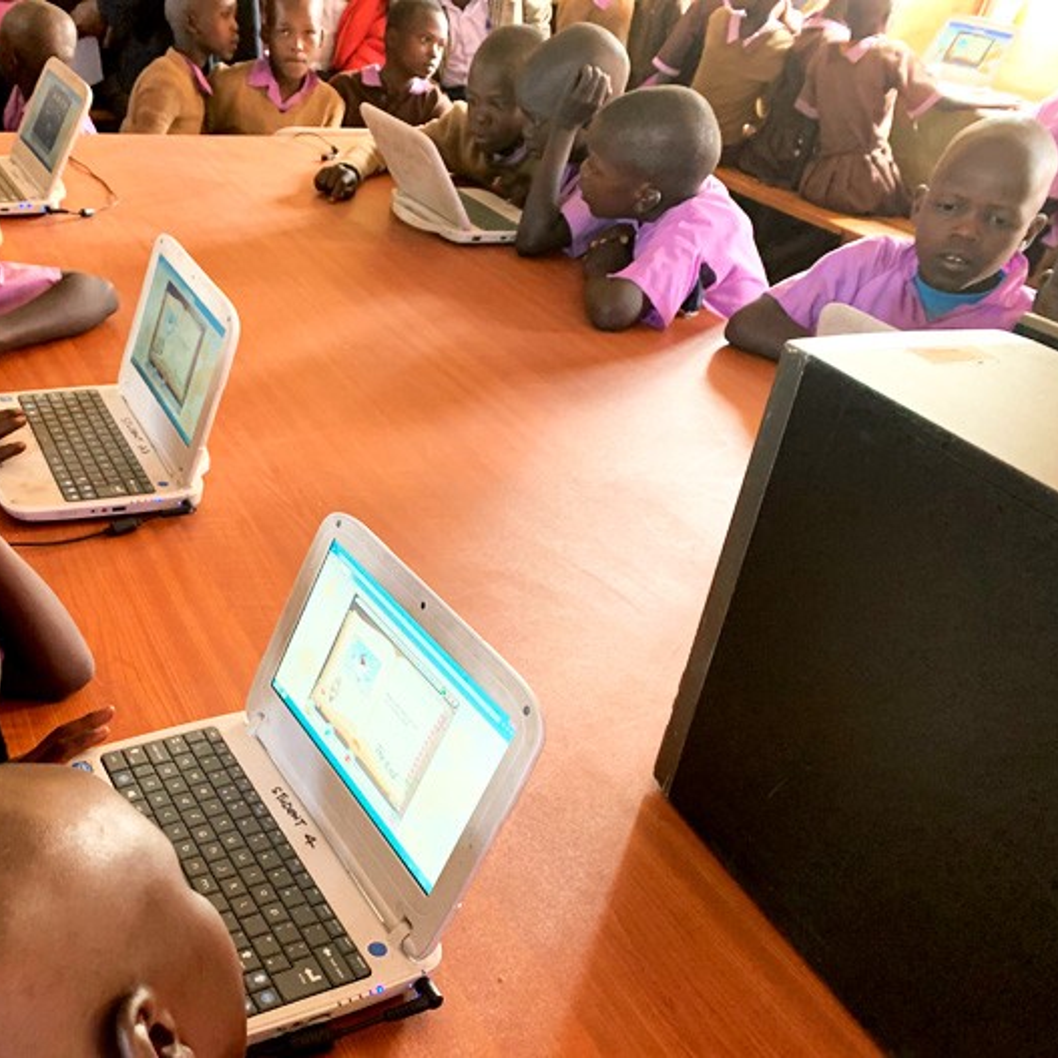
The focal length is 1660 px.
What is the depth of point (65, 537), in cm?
131.0
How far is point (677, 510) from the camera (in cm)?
141.4
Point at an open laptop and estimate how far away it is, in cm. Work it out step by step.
Position in the image: (340, 783)
Opposite edges: (255, 1040), (412, 575)
Apparent size = sqrt((412 - 255)^2 + (1040 - 575)^2) = 491 px
Actual size ≈ 28.5 cm
Depth = focal length * actual size / apparent size = 1660 * 28.5 / 491 = 96.4 cm
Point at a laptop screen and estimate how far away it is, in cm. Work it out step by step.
Position in the image: (392, 715)
Opposite edges: (320, 567), (456, 844)
Apparent size = sqrt((456 - 320)^2 + (844 - 567)^2) = 309 px
Actual size ≈ 17.8 cm
Depth = focal length * actual size / apparent size = 1660 * 17.8 / 309 = 95.6 cm
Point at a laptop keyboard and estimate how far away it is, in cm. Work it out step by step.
Position in the image: (239, 866)
Opposite edges: (153, 741), (326, 990)
Apparent size = sqrt((326 - 153)^2 + (990 - 741)^2) = 303 px
Actual size ≈ 17.9 cm
Depth = focal length * actual size / apparent size = 1660 * 17.9 / 303 = 98.1 cm
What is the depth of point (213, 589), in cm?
125.5
